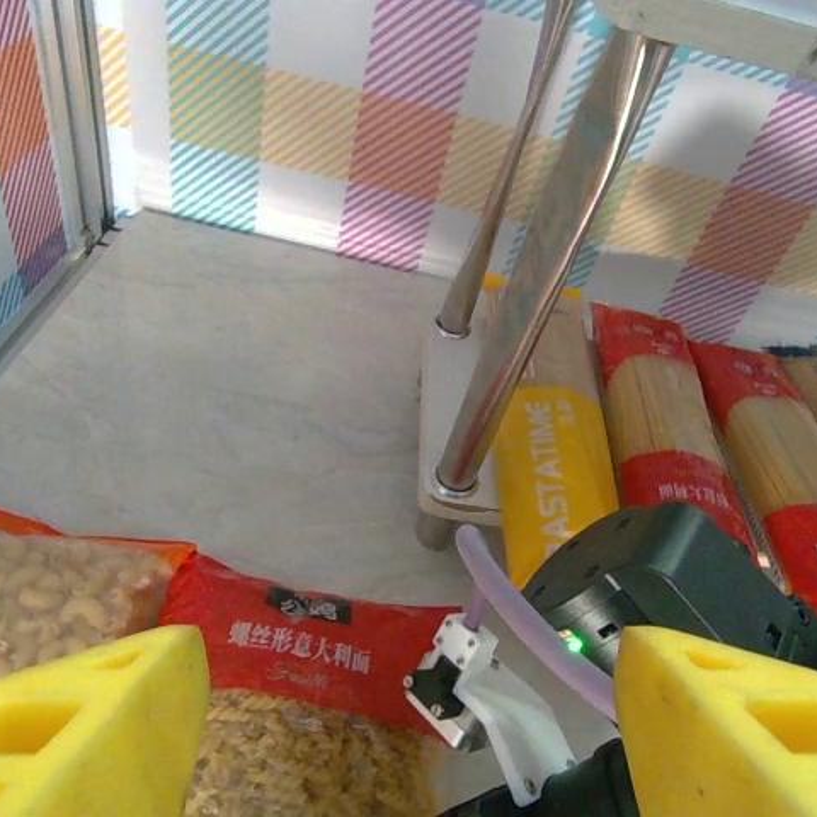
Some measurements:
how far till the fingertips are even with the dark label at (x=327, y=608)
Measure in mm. 218 mm
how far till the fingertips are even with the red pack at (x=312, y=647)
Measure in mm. 188 mm
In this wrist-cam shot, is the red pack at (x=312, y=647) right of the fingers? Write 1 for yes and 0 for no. 0
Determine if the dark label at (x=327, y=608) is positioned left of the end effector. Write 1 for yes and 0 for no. 1
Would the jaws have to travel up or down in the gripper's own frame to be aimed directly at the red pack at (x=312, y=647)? down
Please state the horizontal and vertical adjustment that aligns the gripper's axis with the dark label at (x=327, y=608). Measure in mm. left by 45 mm, down by 190 mm
